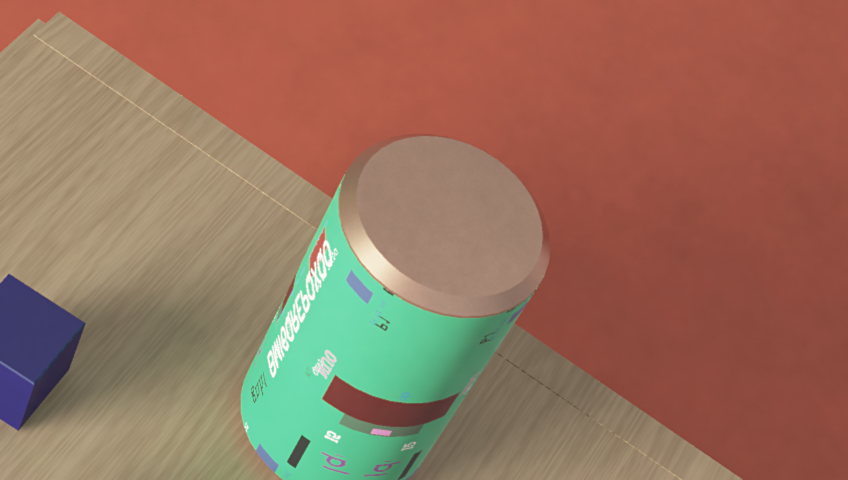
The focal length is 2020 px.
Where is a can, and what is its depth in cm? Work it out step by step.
Pixel: (393, 311)
Edges: (297, 272), (484, 366)
Size in pixels = sqrt((484 - 297)^2 + (366 - 272)^2) = 209 px
True size ≈ 6.4 cm
Depth = focal length * true size / size in pixels = 2020 * 6.4 / 209 = 61.9 cm
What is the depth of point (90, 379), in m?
0.663
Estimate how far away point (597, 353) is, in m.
1.075
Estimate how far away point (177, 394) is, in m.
0.671
